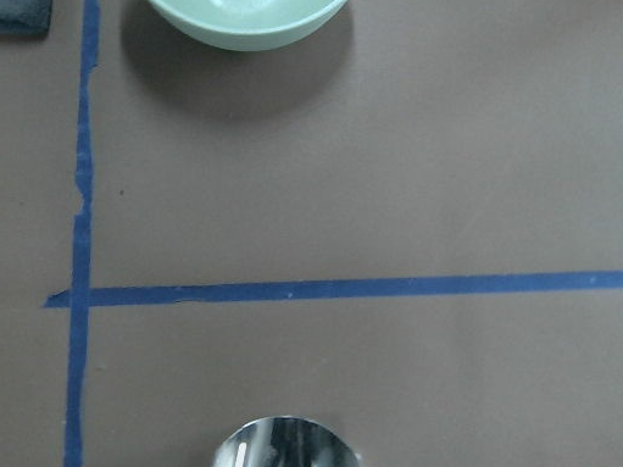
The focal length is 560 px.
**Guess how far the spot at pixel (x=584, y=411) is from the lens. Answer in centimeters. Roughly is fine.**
Close to 31 cm.

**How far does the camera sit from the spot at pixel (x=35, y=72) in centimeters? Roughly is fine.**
Around 31 cm.

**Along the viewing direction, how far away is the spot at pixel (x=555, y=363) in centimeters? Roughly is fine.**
32 cm from the camera.

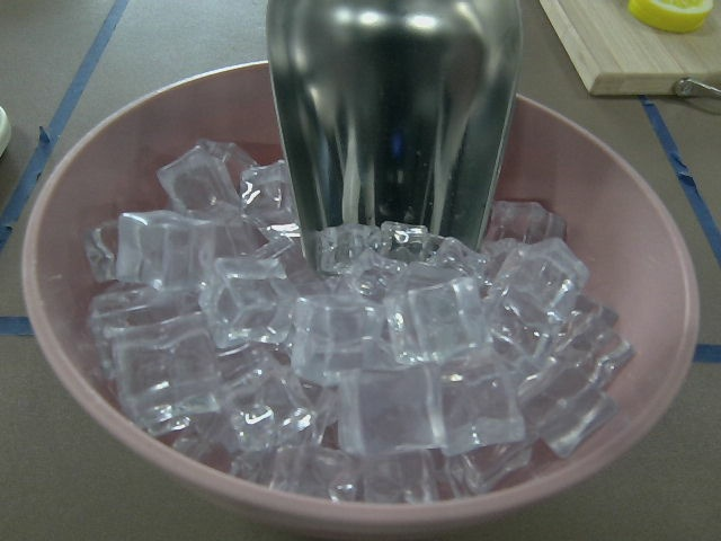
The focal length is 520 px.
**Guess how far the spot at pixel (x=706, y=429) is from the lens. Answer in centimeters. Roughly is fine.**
Close to 24 cm.

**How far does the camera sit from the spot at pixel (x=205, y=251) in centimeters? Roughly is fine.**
Around 20 cm.

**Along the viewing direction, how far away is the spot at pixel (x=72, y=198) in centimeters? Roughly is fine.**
17 cm from the camera.

